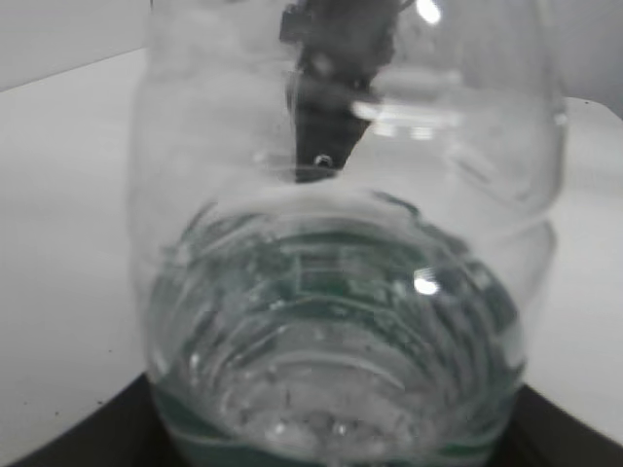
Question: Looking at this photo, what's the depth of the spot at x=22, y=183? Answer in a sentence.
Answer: Measured from the camera, the spot at x=22, y=183 is 0.288 metres away.

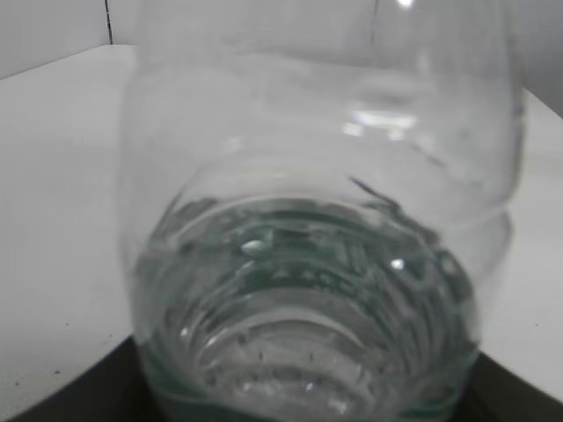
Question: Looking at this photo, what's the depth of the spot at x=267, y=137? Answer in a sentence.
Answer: Measured from the camera, the spot at x=267, y=137 is 0.361 metres away.

